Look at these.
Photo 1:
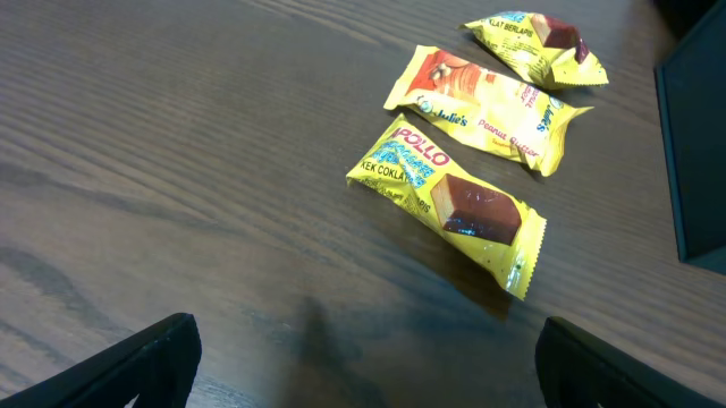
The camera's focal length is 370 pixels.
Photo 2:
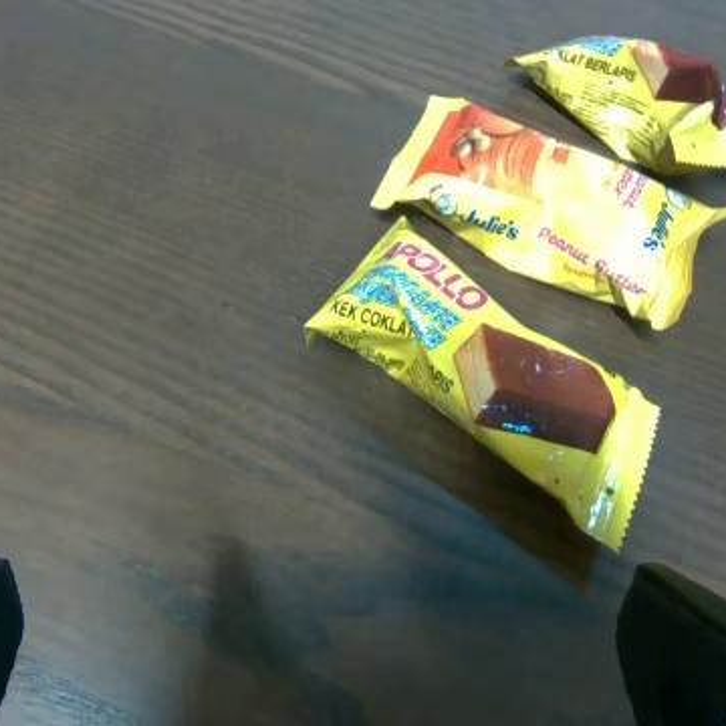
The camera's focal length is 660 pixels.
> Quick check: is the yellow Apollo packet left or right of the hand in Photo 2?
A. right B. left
A
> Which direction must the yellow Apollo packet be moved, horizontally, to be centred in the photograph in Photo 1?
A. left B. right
A
